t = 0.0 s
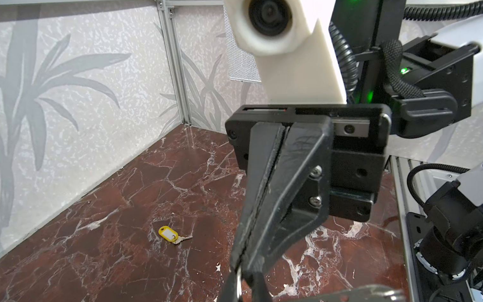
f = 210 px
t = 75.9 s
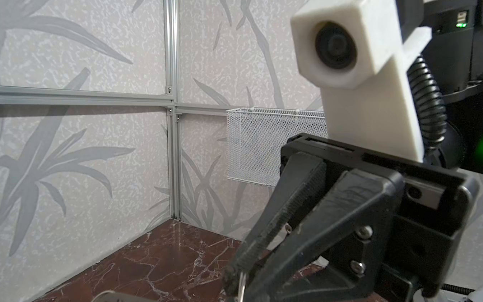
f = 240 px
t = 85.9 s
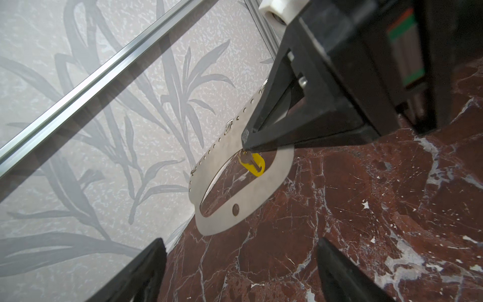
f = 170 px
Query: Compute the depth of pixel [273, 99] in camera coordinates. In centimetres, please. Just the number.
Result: 11.6
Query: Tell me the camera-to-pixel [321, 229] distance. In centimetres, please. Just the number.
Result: 28.9
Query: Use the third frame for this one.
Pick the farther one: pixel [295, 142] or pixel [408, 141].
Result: pixel [408, 141]
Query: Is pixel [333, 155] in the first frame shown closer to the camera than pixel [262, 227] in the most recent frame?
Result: Yes
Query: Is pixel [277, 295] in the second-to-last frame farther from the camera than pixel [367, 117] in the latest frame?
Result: Yes
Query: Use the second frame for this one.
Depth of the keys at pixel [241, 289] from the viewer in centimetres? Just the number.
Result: 9.6
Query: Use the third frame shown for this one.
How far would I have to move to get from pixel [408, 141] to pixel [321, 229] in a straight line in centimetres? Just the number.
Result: 20.6
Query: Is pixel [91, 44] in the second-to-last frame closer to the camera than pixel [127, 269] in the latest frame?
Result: No
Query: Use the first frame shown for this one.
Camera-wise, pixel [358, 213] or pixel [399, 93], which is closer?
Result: pixel [358, 213]
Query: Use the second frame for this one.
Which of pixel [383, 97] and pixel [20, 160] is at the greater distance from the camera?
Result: pixel [20, 160]
